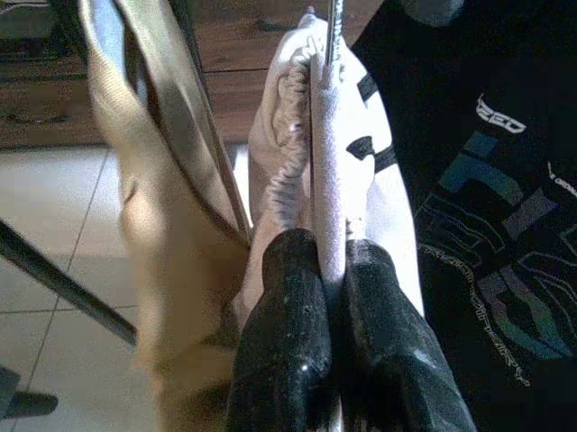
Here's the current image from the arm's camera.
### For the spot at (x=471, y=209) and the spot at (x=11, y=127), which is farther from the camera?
the spot at (x=11, y=127)

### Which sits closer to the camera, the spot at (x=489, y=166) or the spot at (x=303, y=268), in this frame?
the spot at (x=303, y=268)

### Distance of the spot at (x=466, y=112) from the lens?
28.6 cm

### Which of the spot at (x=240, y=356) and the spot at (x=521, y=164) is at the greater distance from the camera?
the spot at (x=521, y=164)

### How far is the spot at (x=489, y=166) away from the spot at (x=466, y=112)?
4.6 cm

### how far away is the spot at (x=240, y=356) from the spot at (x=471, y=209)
31.3 cm

